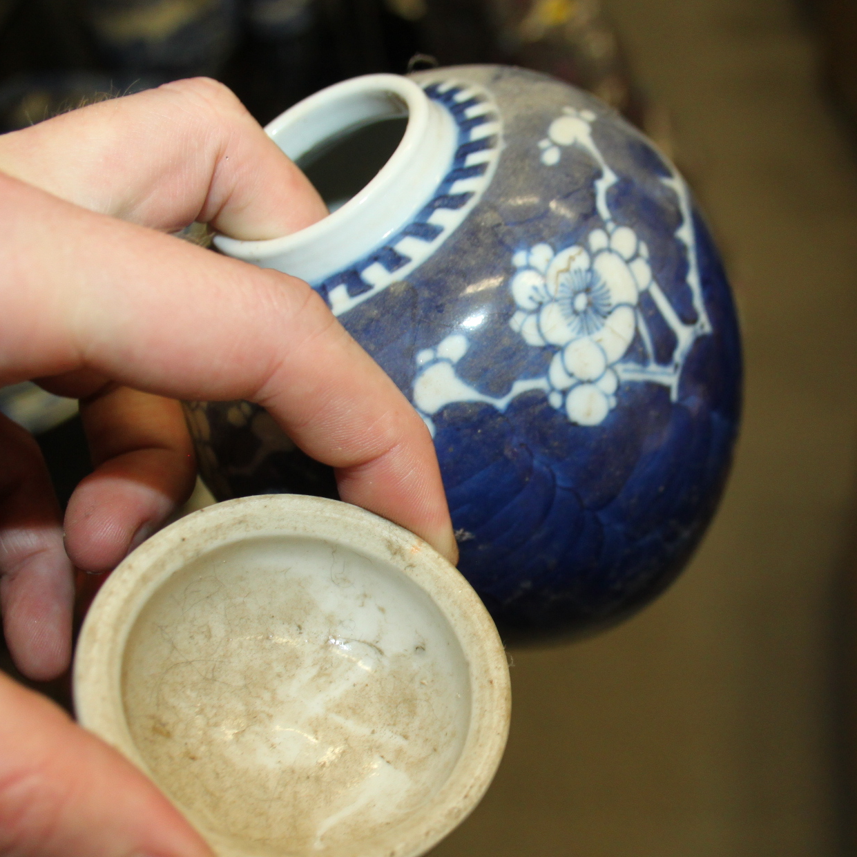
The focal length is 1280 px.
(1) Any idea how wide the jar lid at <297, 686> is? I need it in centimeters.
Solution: I'd estimate 5.9 cm.
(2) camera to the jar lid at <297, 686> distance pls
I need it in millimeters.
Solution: It's 214 mm away.
